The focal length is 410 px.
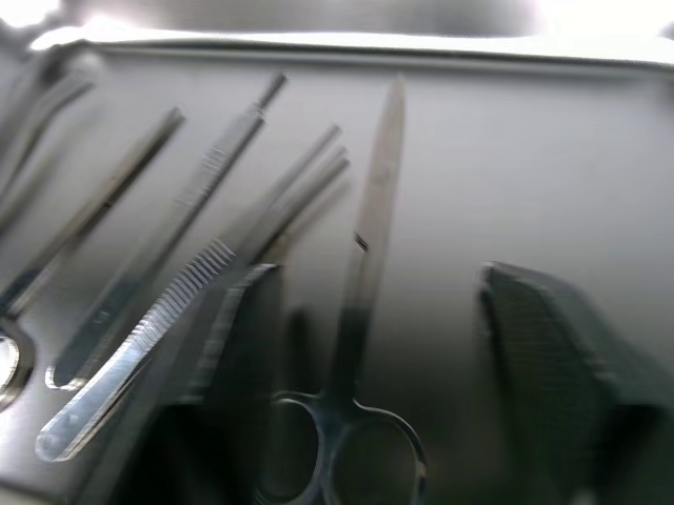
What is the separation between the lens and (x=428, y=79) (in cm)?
15.5

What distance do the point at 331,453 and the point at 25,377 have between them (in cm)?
9.7

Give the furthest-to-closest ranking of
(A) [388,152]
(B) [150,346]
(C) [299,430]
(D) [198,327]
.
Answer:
(A) [388,152]
(B) [150,346]
(C) [299,430]
(D) [198,327]

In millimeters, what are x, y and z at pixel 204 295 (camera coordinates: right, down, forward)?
(-24, 8, 74)

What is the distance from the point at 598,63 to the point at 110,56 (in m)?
0.199

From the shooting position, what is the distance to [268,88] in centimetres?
17.0

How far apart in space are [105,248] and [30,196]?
46mm

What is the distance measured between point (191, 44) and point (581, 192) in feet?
0.548

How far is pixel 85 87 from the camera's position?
179mm

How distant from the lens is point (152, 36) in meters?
0.185

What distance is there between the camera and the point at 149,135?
17.1 centimetres

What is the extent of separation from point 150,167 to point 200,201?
31mm

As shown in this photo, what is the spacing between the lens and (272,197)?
0.143 meters

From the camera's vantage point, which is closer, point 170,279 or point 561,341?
point 561,341

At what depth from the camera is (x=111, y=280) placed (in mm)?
138

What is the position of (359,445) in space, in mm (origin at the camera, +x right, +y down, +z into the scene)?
(5, 47, 97)

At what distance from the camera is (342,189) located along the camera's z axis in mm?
140

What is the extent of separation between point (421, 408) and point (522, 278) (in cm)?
4.0

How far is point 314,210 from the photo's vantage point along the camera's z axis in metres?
0.138

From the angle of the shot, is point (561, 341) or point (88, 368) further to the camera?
point (88, 368)

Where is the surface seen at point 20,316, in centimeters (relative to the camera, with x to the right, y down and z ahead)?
(-10.6, 2.3, 13.7)

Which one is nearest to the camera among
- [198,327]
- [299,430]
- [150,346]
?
[198,327]

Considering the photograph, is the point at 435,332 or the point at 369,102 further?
the point at 369,102
